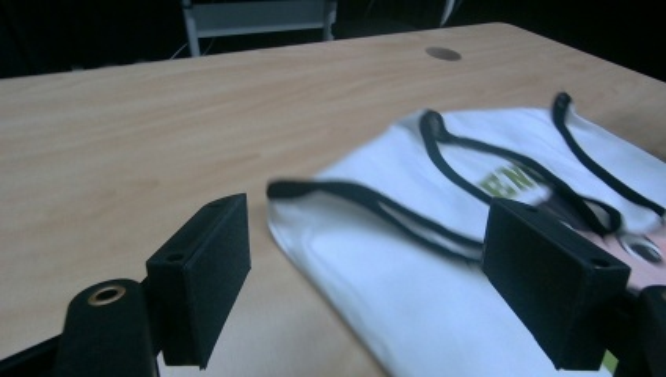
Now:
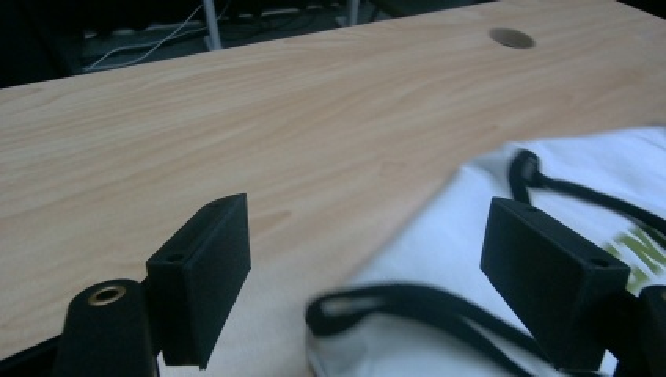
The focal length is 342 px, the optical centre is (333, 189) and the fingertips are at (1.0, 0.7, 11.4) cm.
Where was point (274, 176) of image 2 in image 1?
[248, 134]
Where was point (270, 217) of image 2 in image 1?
[244, 157]
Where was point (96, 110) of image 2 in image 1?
[109, 92]
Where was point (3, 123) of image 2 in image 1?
[34, 98]
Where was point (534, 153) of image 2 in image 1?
[444, 118]
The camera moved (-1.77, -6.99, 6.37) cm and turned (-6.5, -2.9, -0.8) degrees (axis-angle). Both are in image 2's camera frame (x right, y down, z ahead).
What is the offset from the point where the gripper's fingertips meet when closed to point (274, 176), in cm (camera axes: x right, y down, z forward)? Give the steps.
In image 1: (248, 134)
Lens distortion: small
Corrected for the turn = (248, 134) rotated by (6.5, 2.9, 0.8) degrees = (265, 93)
Parallax in y = 93 - 176 = -83 px
Pixels from centre = 93 - 189 = -96 px
Depth = (focal length * move down - pixels from centre * move ahead) / parallax = (342 * (-6.99) - (-96) * 6.37) / (-83) = (-2390.58 - (-611.52)) / (-83) = -1779.06 / (-83) = 21.4 cm
Right of the camera = (x - centre x) * depth / focal length = (274 - 333) * 21.4 / 342 = -3.7 cm
Down from the camera = (y - centre y) * depth / focal length = (176 - 189) * 21.4 / 342 = -0.8 cm
Offset = (right, down, depth) - fingertips = (-3.7, -0.8, 21.4) - (1.0, 0.7, 11.4) = (-4.7, -1.5, 10.0) cm
Between the fingers? no
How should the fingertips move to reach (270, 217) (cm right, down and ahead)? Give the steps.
In image 1: (244, 157)
Lens distortion: small
Corrected for the turn = (244, 157) rotated by (6.5, 2.9, 0.8) degrees = (262, 117)
Parallax in y = 117 - 217 = -100 px
Pixels from centre = 117 - 189 = -72 px
Depth = (focal length * move down - pixels from centre * move ahead) / parallax = (342 * (-6.99) - (-72) * 6.37) / (-100) = (-2390.58 - (-458.64)) / (-100) = -1931.94 / (-100) = 19.3 cm
Right of the camera = (x - centre x) * depth / focal length = (270 - 333) * 19.3 / 342 = -3.6 cm
Down from the camera = (y - centre y) * depth / focal length = (217 - 189) * 19.3 / 342 = 1.6 cm
Offset = (right, down, depth) - fingertips = (-3.6, 1.6, 19.3) - (1.0, 0.7, 11.4) = (-4.6, 0.9, 7.9) cm
Between the fingers? no
